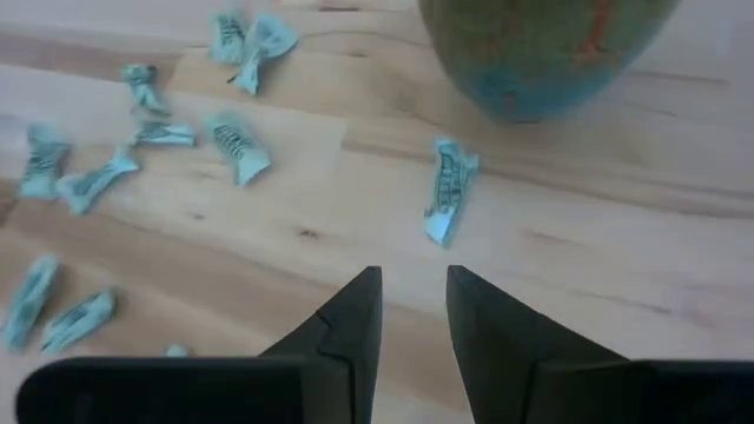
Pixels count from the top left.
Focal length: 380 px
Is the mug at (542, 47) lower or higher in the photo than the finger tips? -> In the photo, the mug at (542, 47) appears higher than the finger tips.
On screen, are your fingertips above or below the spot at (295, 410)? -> The fingertips appear above the spot at (295, 410) in the image.
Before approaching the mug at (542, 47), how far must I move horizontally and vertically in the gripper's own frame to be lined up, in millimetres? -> It's 45 millimetres to the right and 63 millimetres up in the gripper's frame.
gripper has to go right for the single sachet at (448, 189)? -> Yes.
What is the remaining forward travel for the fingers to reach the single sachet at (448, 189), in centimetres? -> It's 8.9 centimetres.
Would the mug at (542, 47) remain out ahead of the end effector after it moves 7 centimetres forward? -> No.
